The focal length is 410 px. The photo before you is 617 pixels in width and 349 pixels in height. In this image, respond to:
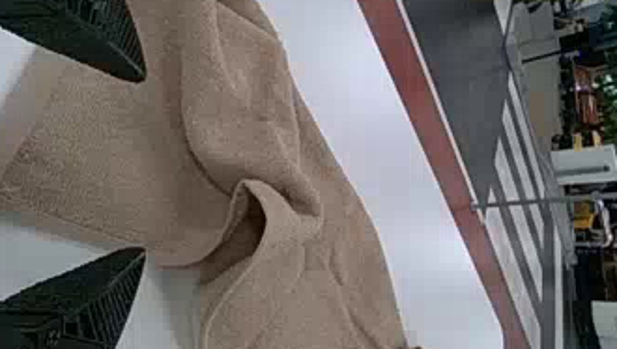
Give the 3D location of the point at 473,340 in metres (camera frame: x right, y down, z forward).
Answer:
(0.282, 0.284, 0.702)

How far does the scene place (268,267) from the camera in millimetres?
326

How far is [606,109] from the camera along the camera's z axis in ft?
30.432

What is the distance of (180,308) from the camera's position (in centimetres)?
27.5

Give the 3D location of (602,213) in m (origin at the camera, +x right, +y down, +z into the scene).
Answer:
(5.301, 0.706, 7.392)

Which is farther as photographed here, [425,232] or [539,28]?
[539,28]

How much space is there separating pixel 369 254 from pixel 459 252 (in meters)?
0.349

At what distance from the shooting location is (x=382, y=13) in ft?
8.556

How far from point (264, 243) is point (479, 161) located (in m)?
4.063

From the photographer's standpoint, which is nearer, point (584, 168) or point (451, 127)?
point (451, 127)

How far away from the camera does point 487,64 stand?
4873 mm

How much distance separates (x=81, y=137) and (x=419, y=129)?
2.750 metres

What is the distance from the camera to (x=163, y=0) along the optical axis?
266mm

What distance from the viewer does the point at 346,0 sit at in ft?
1.688

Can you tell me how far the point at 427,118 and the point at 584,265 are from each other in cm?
692.7

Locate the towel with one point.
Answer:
(116,148)

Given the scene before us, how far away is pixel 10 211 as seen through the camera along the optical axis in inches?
8.21

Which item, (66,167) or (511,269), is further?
(511,269)
